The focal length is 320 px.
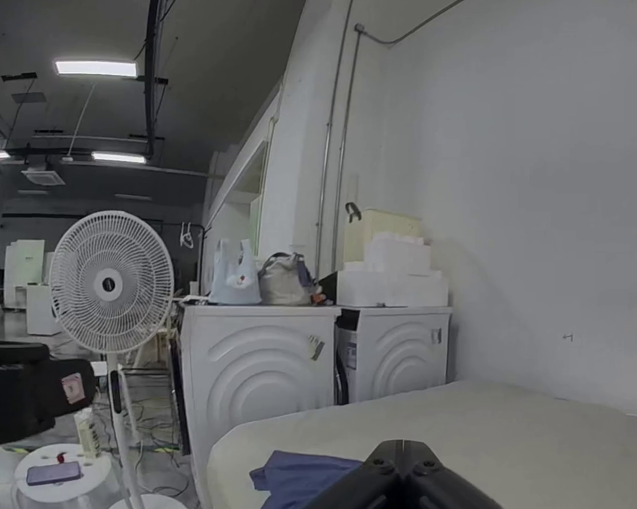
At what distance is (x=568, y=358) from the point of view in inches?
39.10

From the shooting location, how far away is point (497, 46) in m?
1.537

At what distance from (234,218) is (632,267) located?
526.8 cm

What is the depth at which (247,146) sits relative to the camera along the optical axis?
14.300 ft

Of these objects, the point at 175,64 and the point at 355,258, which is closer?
the point at 355,258

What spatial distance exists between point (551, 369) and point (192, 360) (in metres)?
1.404

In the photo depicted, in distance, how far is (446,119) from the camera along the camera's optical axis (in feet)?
6.137

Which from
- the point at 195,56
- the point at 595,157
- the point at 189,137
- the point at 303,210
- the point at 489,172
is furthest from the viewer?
the point at 189,137

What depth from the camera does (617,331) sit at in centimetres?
82.0

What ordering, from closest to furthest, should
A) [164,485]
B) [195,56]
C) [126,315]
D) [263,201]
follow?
[126,315], [164,485], [263,201], [195,56]

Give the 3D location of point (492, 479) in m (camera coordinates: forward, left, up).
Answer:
(0.490, -0.341, -0.472)

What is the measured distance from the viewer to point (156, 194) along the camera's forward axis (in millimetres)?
7953

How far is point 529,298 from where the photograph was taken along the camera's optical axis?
1.221 m

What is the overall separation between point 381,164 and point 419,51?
3.350 ft

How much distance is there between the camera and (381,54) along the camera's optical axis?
101.47 inches

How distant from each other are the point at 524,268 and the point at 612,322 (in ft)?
1.615

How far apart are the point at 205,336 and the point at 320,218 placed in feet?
4.513

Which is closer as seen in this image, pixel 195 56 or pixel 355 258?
pixel 355 258

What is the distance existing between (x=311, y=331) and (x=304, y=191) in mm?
1254

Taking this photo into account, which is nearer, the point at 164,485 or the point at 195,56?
the point at 164,485

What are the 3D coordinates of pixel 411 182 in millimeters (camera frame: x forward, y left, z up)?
(2113, -608, 504)

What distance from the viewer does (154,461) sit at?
53.87 inches

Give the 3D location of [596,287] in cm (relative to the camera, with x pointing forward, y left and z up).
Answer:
(93.7, -107.8, -9.6)
